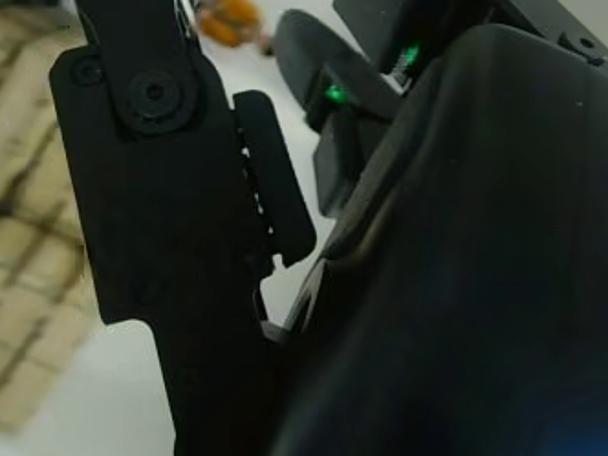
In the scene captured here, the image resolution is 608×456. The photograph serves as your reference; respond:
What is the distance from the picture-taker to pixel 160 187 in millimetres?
73

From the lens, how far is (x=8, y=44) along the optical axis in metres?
2.621

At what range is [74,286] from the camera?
3.009 meters

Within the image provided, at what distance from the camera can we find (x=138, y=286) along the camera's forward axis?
72 millimetres

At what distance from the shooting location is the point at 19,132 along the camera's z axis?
9.065 ft

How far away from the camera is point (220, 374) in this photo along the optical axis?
7.2 centimetres

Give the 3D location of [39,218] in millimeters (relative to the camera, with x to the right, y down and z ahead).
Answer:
(-1419, -52, 2956)

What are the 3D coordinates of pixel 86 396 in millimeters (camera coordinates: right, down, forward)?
(-1229, 940, 3265)

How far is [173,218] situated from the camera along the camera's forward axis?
7.3 cm

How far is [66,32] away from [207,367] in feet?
11.412

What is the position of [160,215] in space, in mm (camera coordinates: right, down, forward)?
(-19, -2, 73)

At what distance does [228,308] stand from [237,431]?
0.048 ft

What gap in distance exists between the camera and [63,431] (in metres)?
3.253

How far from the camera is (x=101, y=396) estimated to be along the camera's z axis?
3.290m
